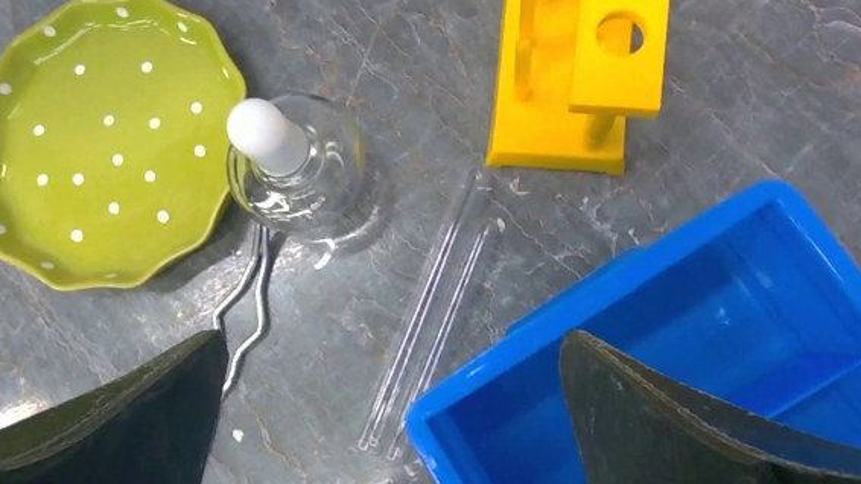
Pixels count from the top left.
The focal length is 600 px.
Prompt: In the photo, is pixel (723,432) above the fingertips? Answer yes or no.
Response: no

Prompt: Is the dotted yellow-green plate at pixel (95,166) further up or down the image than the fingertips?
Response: up

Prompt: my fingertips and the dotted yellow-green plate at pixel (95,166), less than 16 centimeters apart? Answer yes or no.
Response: no

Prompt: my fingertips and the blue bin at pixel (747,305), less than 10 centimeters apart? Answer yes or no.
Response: no

